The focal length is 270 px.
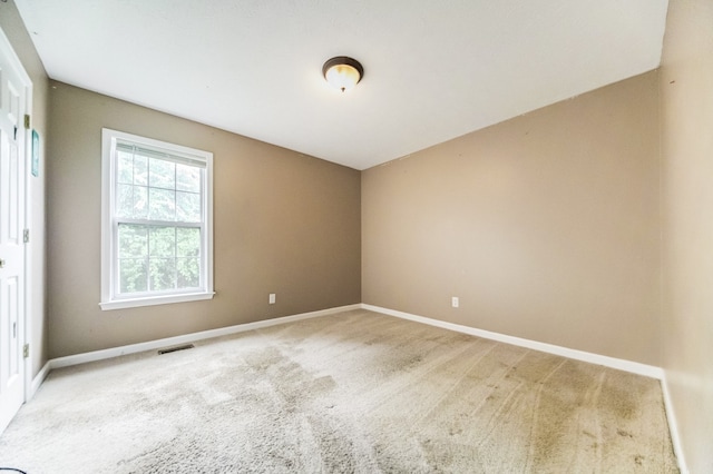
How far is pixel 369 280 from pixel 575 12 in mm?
3588

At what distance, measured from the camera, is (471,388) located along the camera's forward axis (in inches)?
73.8

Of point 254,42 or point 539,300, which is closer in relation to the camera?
point 254,42

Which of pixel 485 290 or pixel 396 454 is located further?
pixel 485 290

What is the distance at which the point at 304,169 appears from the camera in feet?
12.5

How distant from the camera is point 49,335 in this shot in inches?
85.4

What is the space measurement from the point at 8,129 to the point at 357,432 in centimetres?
252

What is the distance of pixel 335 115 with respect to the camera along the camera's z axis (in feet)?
9.05

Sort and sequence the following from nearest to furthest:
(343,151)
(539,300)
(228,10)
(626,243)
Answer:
(228,10), (626,243), (539,300), (343,151)

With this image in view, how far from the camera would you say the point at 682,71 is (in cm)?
129

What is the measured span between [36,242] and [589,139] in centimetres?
441

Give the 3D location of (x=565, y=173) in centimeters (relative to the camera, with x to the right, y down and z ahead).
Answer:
(191, -59, 246)

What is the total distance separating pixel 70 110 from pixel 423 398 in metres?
3.60

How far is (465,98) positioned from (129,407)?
11.2 ft

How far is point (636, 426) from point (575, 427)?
0.34m

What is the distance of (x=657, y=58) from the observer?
1925 mm

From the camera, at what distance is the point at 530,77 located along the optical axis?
7.00ft

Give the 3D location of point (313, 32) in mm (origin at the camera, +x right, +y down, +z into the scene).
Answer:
(-273, -1303, 1712)

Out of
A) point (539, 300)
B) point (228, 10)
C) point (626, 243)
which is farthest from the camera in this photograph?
point (539, 300)

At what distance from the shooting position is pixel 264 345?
107 inches

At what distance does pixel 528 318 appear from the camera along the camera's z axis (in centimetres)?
266

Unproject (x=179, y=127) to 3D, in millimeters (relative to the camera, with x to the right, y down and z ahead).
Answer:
(-1850, -1149, 2814)
